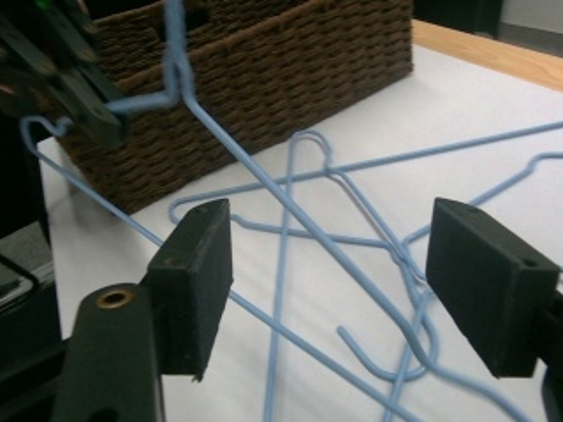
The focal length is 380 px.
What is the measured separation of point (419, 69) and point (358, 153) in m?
0.167

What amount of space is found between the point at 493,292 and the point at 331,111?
37.0 cm

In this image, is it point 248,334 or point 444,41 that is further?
point 444,41

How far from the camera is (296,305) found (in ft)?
0.893

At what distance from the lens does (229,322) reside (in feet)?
0.905

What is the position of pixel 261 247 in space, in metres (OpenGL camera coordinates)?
(-0.016, -0.030, -0.318)

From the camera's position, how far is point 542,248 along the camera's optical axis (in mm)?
255

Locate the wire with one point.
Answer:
(257, 171)

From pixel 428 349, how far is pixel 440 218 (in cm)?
16.4

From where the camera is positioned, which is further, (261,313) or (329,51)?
(329,51)

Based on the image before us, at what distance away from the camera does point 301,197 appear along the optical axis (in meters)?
0.347

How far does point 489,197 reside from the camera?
296mm

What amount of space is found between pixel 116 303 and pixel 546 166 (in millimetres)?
346

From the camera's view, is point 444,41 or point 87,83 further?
point 444,41

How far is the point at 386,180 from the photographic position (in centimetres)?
33.7

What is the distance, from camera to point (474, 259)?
82 mm

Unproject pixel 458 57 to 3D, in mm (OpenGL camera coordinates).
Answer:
(226, 197, -478)

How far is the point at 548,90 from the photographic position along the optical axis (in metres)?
0.371
